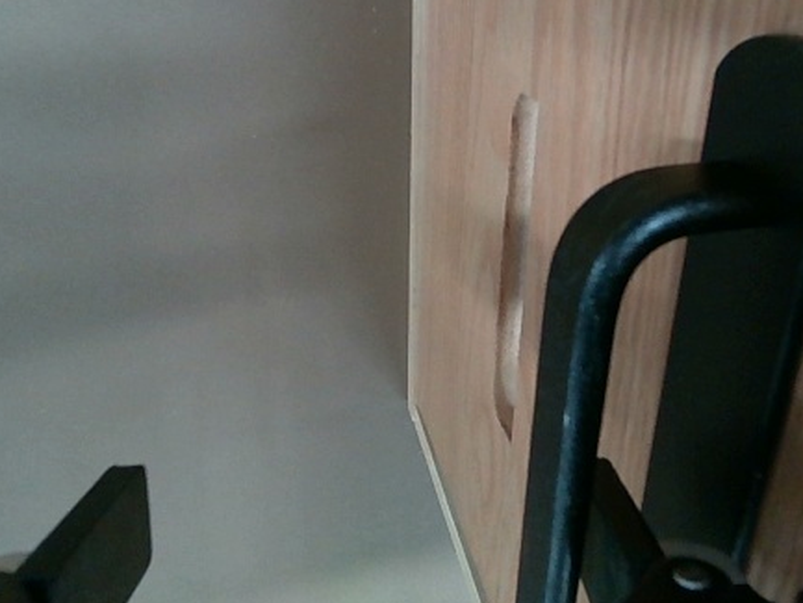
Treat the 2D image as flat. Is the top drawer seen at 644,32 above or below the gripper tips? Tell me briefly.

The top drawer seen at 644,32 appears above the gripper tips in the 2D image.

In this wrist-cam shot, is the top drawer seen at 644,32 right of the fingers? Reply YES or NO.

YES.

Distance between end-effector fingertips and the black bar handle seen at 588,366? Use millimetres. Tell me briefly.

Right now, the black bar handle seen at 588,366 is 68mm from the gripper tips.

